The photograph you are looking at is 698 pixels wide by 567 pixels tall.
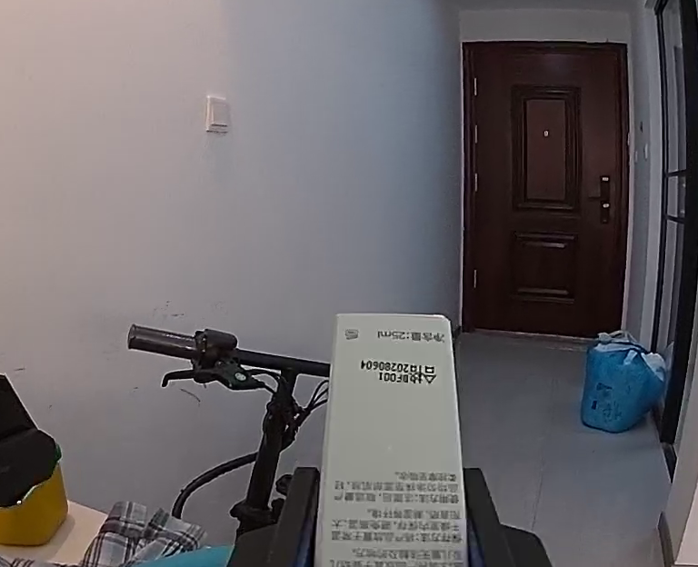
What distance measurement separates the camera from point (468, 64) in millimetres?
3860

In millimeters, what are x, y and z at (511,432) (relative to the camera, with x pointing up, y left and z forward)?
(-677, -741, 2418)

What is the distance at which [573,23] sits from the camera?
3.50 m

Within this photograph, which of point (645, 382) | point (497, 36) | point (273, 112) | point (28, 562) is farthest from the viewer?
point (497, 36)

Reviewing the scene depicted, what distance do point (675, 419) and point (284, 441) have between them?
2.04 meters

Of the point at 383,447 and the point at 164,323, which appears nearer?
the point at 383,447

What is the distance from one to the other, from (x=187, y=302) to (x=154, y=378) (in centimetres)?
20.2

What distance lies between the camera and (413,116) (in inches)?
111.27

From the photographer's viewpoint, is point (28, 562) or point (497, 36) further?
point (497, 36)

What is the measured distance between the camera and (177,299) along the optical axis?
4.118ft

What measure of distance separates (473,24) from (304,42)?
102.21 inches

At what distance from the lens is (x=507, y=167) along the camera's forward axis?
12.737 feet

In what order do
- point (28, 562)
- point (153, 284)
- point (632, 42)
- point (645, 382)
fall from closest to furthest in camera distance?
point (28, 562) → point (153, 284) → point (645, 382) → point (632, 42)

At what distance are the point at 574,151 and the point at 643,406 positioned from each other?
6.731 ft

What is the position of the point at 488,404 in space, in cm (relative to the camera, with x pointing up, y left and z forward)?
(-61.5, -71.2, 275.1)

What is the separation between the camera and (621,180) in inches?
140.11

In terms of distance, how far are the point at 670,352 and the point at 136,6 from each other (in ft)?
8.04

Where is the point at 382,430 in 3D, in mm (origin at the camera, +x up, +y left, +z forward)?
(-29, -7, 110)

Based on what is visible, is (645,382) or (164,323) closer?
(164,323)

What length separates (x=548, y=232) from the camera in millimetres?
3844

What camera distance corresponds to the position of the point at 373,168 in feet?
7.77

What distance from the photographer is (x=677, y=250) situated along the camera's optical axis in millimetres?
2231

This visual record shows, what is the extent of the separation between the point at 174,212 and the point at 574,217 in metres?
3.23
